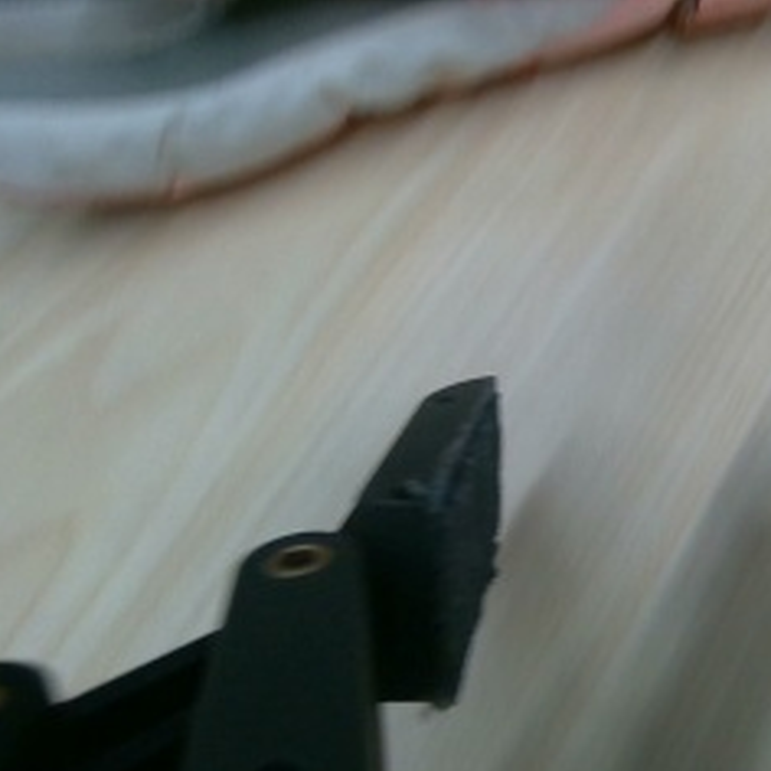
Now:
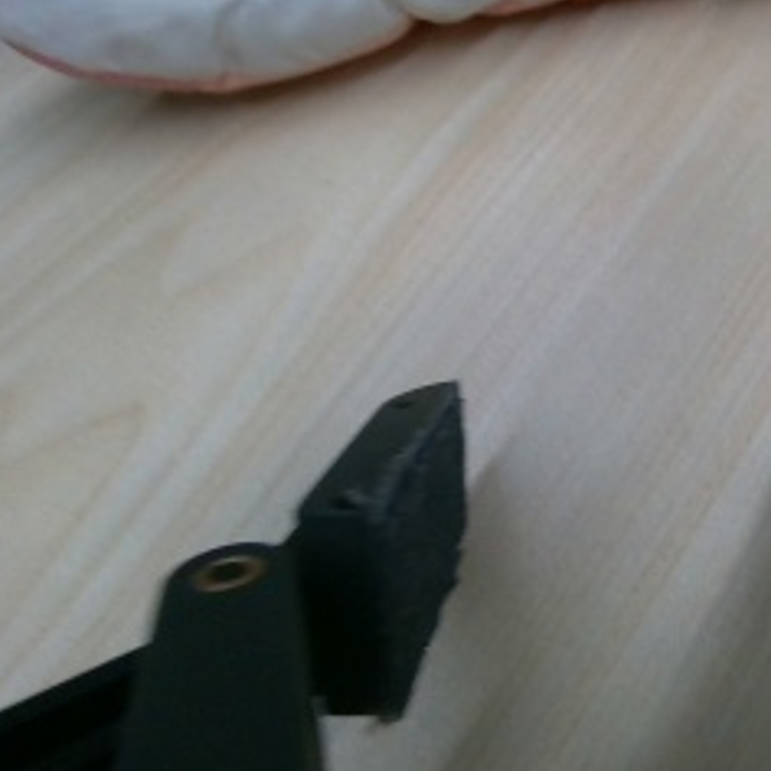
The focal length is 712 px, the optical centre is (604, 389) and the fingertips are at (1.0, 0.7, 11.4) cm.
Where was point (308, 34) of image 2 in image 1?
[249, 138]
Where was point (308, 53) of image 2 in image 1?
[250, 155]
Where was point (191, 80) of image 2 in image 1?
[139, 191]
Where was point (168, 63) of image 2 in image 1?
[112, 180]
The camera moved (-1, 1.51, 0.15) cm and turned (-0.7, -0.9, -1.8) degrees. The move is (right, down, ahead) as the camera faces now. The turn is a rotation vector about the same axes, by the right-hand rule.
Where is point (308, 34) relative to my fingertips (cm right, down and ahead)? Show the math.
In image 1: (249, 138)
Lens distortion: small
Without the rotation = (249, 138) rotated by (0.7, 0.9, 1.8) degrees = (269, 119)
Parallax in y = 119 - 34 = 85 px
Pixels from centre = 119 - 389 = -270 px
Depth = (focal length · move down - pixels from centre · move ahead) / parallax = (712 · 1.51 - (-270) · 0.15) / 85 = (1075.12 - (-40.5)) / 85 = 1115.62 / 85 = 13.1 cm
Right of the camera = (x - centre x) · depth / focal length = (308 - 604) · 13.1 / 712 = -5.4 cm
Down from the camera = (y - centre y) · depth / focal length = (34 - 389) · 13.1 / 712 = -6.5 cm
Offset = (right, down, depth) - fingertips = (-5.4, -6.5, 13.1) - (1.0, 0.7, 11.4) = (-6.4, -7.2, 1.7) cm
Between the fingers? no
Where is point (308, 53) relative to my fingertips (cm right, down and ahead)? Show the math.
In image 1: (250, 155)
Lens distortion: small
Without the rotation = (250, 155) rotated by (0.7, 0.9, 1.8) degrees = (270, 136)
Parallax in y = 136 - 53 = 83 px
Pixels from centre = 136 - 389 = -253 px
Depth = (focal length · move down - pixels from centre · move ahead) / parallax = (712 · 1.51 - (-253) · 0.15) / 83 = (1075.12 - (-37.95)) / 83 = 1113.07 / 83 = 13.4 cm
Right of the camera = (x - centre x) · depth / focal length = (308 - 604) · 13.4 / 712 = -5.6 cm
Down from the camera = (y - centre y) · depth / focal length = (53 - 389) · 13.4 / 712 = -6.3 cm
Offset = (right, down, depth) - fingertips = (-5.6, -6.3, 13.4) - (1.0, 0.7, 11.4) = (-6.6, -7.0, 2.0) cm
Between the fingers? no
